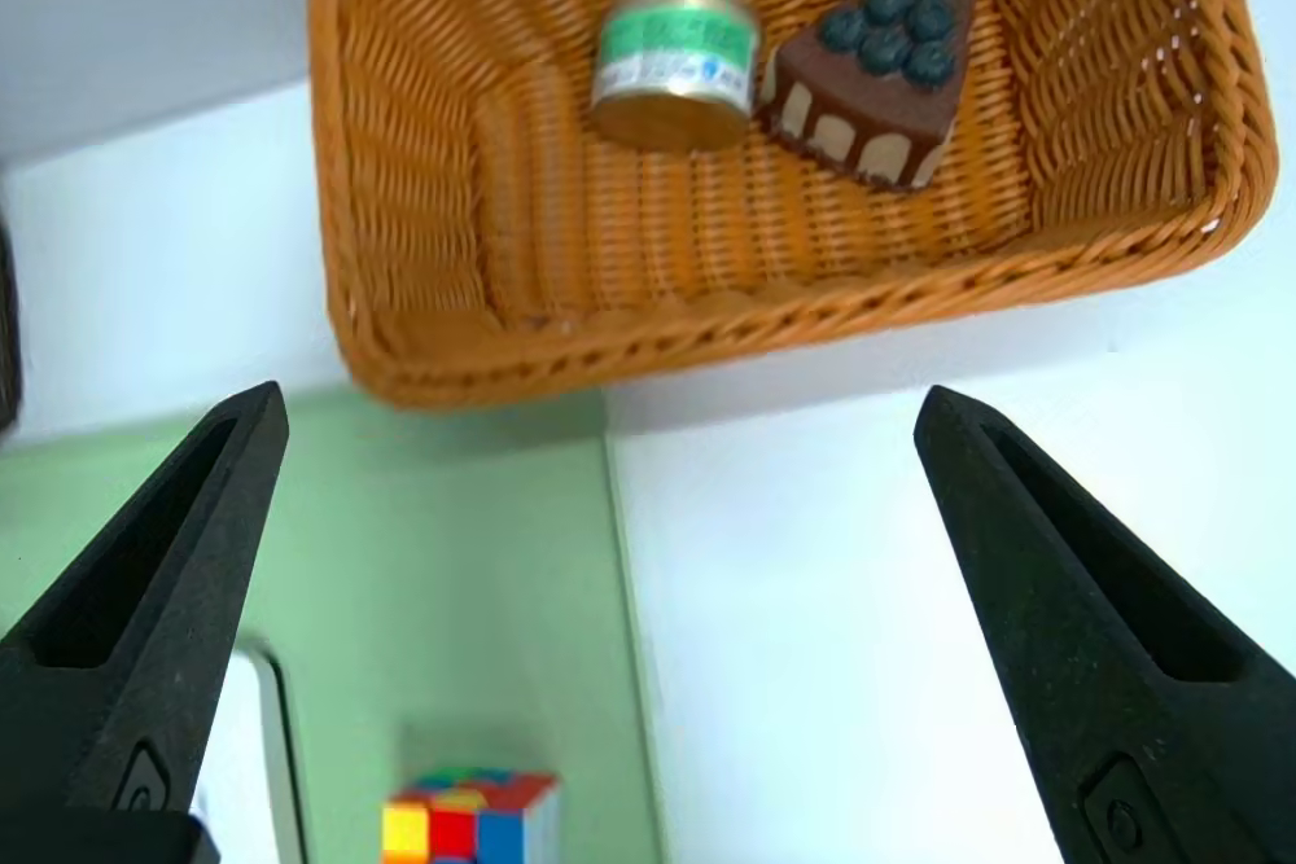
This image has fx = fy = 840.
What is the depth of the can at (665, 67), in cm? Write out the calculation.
Physical size ≈ 5.7 cm
Endpoints: (597, 60), (752, 76)
Size in pixels = √((752 − 597)² + (76 − 60)²) = 156 px
Depth = focal length × physical size / size in pixels = 840 × 5.7 / 156 = 30.7 cm
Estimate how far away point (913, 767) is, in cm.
31.8
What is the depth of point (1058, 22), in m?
0.301
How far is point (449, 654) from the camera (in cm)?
37.0
